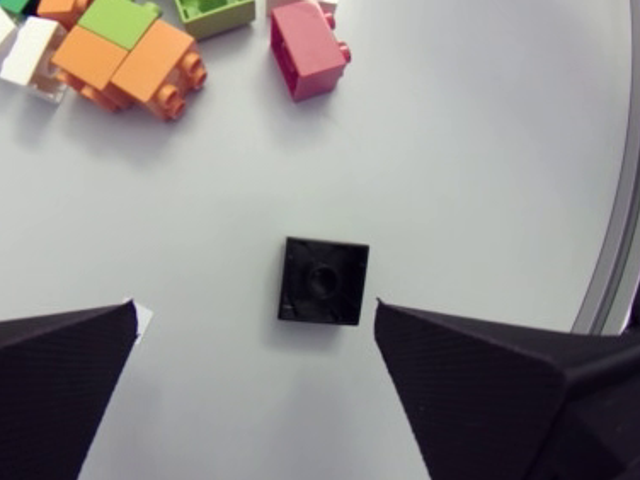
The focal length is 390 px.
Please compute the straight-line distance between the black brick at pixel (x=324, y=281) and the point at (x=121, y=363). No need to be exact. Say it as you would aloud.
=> Eight centimetres
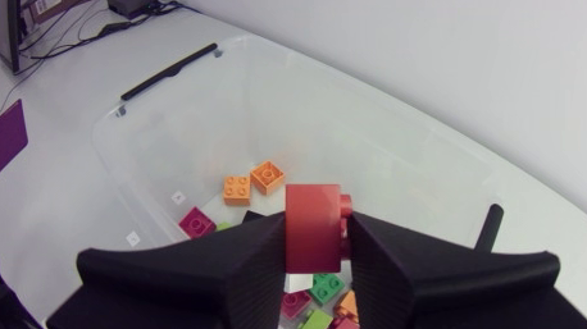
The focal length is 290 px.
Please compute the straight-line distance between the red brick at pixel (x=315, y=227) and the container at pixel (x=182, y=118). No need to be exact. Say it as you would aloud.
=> Twenty-one centimetres
